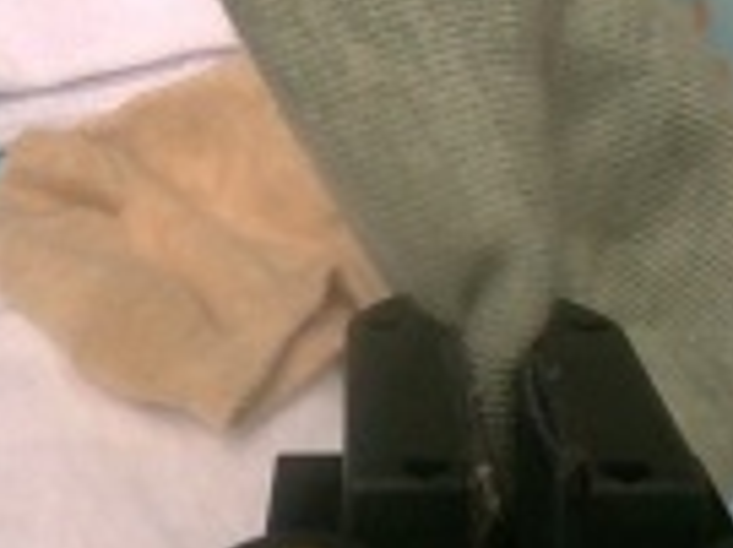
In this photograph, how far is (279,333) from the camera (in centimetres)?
20.1

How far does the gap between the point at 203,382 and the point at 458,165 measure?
0.118m

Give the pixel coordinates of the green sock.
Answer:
(534, 154)

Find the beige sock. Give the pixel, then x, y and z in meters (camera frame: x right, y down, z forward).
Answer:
(154,257), at (-0.038, -0.003, 0.213)

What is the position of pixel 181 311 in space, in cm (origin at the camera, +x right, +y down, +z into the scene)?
(-3.1, 0.7, 20.0)

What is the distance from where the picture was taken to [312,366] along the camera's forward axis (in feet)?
0.675

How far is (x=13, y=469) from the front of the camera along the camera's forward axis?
0.190 m

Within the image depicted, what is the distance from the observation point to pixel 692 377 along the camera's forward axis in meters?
0.100

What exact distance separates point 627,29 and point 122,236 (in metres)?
0.140

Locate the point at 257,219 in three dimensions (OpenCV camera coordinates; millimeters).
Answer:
(-20, -10, 224)

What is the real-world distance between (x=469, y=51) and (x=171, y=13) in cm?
16.6

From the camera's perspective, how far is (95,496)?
18.9 centimetres

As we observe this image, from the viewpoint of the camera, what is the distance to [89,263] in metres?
0.207

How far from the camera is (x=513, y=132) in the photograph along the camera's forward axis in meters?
0.084

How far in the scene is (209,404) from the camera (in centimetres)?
19.4

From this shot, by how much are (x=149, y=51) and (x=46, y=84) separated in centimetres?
2.1
